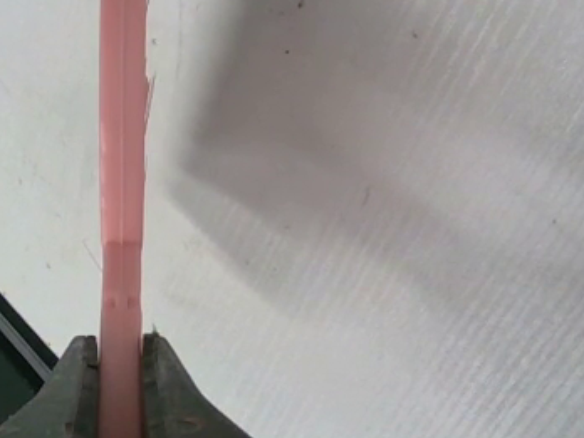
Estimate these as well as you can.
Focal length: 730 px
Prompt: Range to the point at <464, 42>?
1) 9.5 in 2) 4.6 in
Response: 1

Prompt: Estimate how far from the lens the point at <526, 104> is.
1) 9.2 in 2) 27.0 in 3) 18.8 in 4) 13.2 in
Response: 1

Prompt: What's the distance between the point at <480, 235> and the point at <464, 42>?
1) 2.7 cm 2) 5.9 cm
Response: 2

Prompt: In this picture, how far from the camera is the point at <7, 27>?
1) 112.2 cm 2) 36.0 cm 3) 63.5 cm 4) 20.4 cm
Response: 2

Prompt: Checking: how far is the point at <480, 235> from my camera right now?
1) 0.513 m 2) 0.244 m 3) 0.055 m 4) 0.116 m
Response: 2

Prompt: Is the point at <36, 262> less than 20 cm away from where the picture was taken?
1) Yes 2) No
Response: 2

